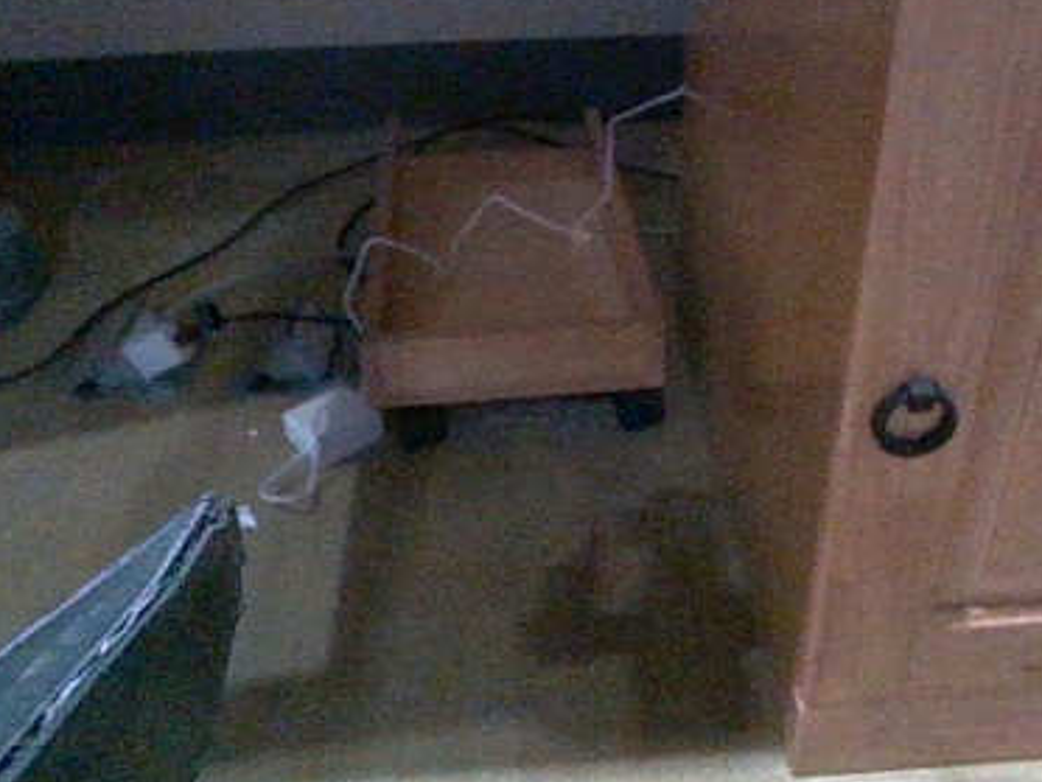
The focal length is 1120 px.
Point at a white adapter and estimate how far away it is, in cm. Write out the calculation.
Position in the image: (334, 421)
Edge pixels: (260, 491), (363, 396)
Span in the image = √((363 - 260)² + (491 - 396)²) = 140 px
Real span ≈ 12.0 cm
Depth = focal length · real span / span in the image = 1120 · 12.0 / 140 = 96.0 cm
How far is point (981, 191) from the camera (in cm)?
47.9
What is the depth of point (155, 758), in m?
0.084
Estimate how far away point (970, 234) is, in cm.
49.1
